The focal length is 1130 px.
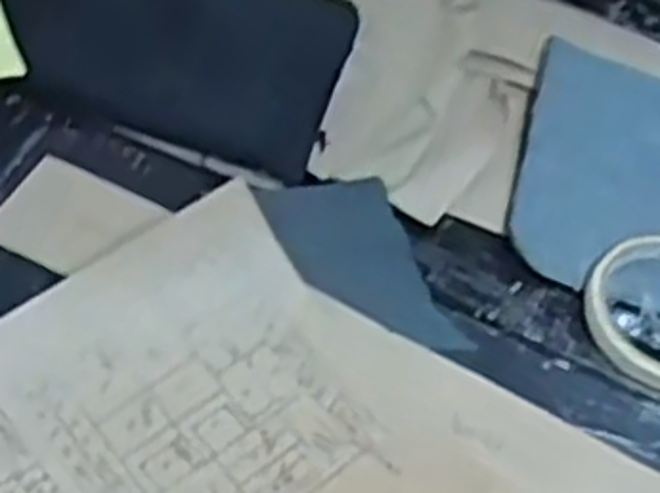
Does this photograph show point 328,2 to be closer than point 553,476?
No

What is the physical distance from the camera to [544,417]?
536mm

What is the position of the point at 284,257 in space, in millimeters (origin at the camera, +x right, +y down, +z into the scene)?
(-22, 5, 550)

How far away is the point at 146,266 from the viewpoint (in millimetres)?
525

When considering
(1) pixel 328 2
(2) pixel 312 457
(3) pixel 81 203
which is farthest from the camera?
(1) pixel 328 2

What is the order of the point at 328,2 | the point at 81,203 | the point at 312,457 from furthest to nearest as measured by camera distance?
the point at 328,2
the point at 81,203
the point at 312,457

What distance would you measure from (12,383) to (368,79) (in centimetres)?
28.7

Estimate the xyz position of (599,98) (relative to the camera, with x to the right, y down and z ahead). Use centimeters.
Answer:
(15.7, -8.6, 68.1)

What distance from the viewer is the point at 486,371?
0.55 metres

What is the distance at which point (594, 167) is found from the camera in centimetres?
64.9

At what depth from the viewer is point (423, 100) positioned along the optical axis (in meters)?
0.66

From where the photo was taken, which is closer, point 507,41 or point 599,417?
point 599,417

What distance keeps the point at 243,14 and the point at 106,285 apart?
7.85 inches

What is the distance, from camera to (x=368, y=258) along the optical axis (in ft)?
1.90

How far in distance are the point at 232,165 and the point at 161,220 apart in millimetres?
84

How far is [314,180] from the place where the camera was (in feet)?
2.01

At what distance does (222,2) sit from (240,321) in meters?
0.21

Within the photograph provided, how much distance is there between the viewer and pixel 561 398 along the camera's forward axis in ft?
1.80

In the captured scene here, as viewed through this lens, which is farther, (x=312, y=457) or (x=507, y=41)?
(x=507, y=41)

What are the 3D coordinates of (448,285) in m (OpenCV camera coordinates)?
(0.062, 0.021, 0.601)

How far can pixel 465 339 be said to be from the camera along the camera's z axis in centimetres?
55.5

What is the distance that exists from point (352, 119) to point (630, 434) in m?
0.23

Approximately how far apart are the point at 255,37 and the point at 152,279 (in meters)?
0.17
